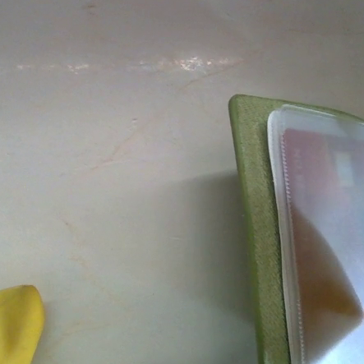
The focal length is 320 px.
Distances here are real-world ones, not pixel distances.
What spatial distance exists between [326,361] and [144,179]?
3.40 inches

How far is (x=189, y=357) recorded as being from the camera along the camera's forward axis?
0.109 meters

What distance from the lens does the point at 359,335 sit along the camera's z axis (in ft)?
0.366

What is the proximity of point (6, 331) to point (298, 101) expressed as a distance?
0.123 metres

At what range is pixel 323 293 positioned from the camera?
0.350 feet

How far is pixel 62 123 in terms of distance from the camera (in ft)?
0.369

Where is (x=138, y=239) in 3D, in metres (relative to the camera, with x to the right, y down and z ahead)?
(-0.015, 0.020, 0.111)

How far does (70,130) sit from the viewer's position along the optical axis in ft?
0.369

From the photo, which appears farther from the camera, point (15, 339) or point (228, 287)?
point (228, 287)

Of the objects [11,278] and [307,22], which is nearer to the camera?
[11,278]

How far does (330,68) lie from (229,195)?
0.071 m

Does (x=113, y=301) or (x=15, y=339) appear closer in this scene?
(x=15, y=339)

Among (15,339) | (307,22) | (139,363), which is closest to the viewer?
(15,339)

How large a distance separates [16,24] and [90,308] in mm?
100

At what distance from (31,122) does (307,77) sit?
10.7 centimetres

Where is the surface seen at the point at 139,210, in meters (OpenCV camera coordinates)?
(-0.014, 0.010, 0.113)

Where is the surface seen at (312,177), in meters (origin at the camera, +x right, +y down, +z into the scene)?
(0.044, -0.002, 0.106)

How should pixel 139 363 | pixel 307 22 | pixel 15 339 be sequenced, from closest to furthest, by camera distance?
pixel 15 339 < pixel 139 363 < pixel 307 22

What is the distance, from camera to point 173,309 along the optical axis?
0.110 m

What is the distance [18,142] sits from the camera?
0.359 feet

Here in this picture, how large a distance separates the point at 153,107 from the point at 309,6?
3.26 inches

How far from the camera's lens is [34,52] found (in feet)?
0.375

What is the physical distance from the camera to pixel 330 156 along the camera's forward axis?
11.2cm
